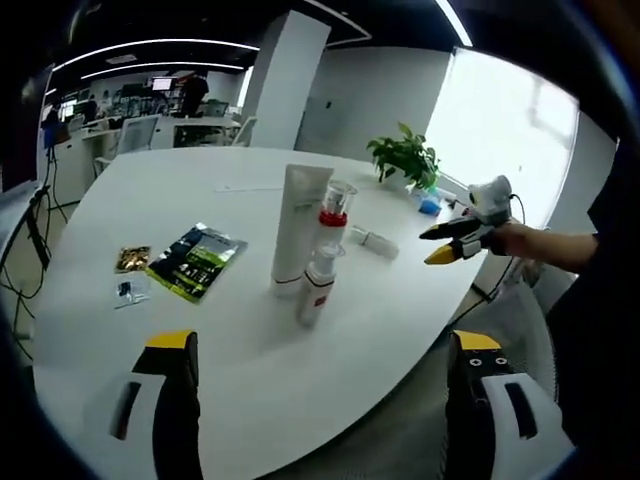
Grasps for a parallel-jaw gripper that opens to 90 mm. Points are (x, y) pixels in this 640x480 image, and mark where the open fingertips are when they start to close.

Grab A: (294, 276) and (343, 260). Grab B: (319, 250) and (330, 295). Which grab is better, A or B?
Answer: A

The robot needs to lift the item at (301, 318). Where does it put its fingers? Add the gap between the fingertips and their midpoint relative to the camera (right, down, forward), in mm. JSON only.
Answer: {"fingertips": [[301, 272], [345, 273]], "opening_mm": 51, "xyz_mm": [1, 36, 227]}

